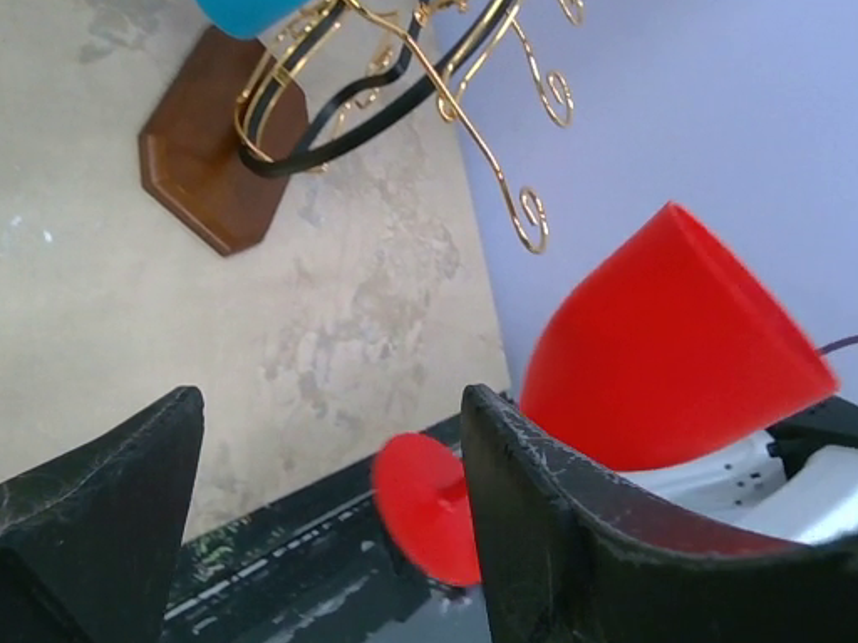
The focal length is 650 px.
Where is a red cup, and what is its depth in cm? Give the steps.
Pixel: (669, 357)
Edge pixels: (581, 281), (728, 442)
Apparent span = √((728 - 581)² + (442 - 281)²) = 218 px
True span ≈ 7.6 cm
Distance = focal length · true span / apparent span = 650 · 7.6 / 218 = 22.7 cm
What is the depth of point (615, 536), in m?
0.064
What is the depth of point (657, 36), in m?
0.809
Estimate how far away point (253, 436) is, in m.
0.543
